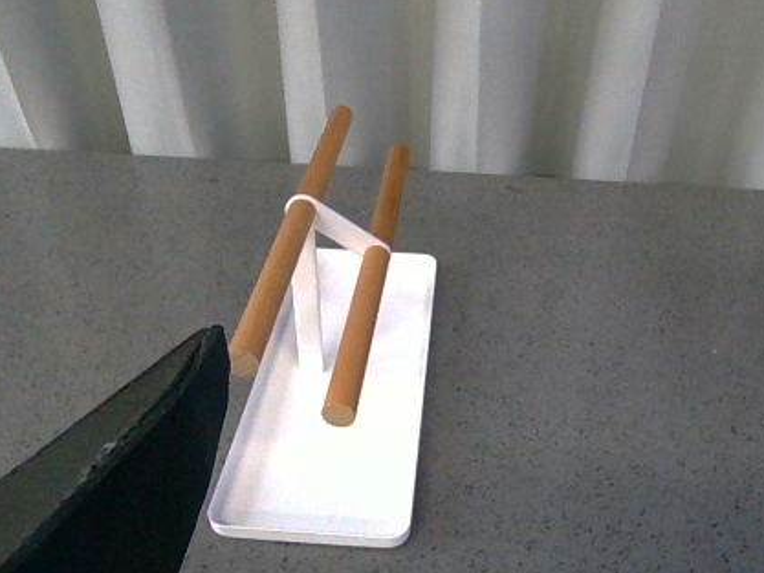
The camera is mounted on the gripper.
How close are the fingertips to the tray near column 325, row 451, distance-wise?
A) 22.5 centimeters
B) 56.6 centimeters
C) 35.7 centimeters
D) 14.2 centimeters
C)
